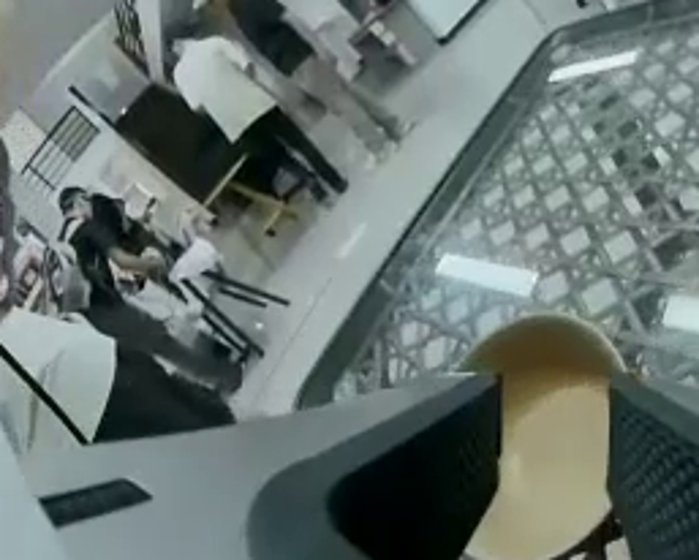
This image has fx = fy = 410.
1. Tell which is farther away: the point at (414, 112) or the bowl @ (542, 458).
point at (414, 112)
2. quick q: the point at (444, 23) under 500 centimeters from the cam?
yes
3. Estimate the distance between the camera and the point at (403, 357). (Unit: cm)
37
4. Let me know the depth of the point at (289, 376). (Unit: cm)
219
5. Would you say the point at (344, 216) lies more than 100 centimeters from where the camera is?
yes
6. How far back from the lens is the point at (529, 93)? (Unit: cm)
42
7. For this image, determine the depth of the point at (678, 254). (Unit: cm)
19
